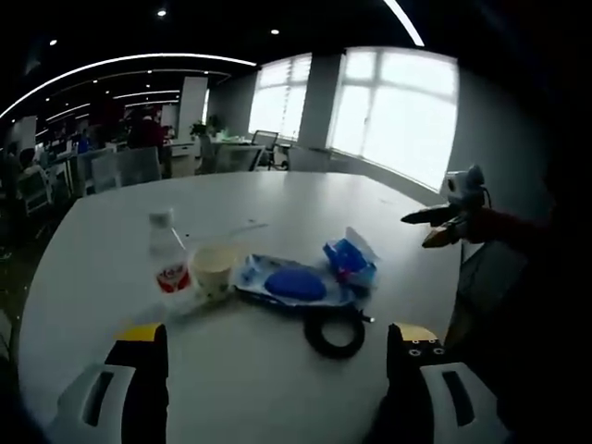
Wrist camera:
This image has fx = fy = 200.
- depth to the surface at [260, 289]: 0.3 m
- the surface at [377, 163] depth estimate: 2.1 m
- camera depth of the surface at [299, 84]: 2.6 m
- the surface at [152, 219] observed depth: 0.2 m
